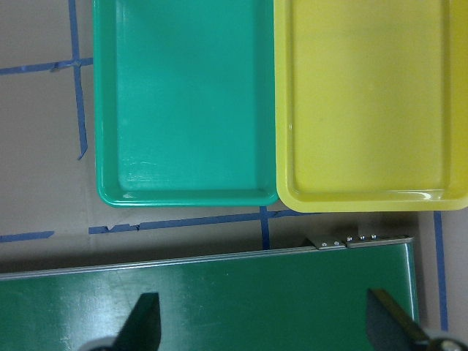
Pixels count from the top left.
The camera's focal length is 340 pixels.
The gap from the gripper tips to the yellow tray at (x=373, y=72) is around 39.9 centimeters.
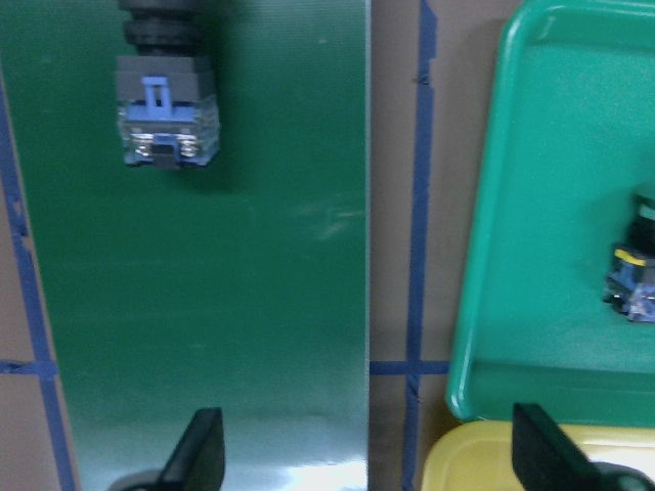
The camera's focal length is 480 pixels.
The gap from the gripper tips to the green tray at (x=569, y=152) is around 20.2 centimeters.
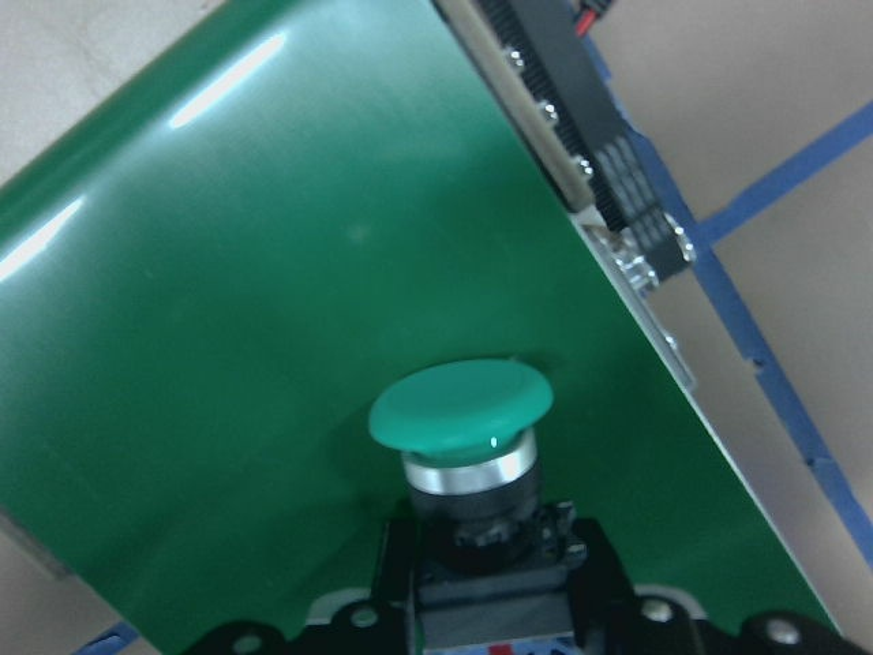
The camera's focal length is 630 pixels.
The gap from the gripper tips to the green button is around 5.0 centimeters.
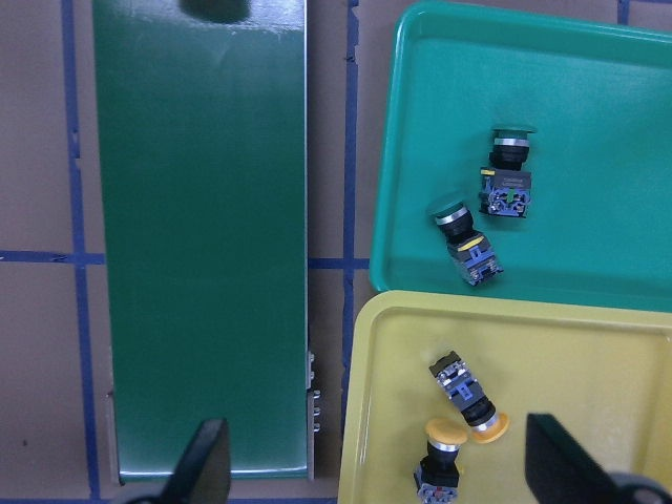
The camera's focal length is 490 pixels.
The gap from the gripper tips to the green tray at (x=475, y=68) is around 35.8 centimeters.
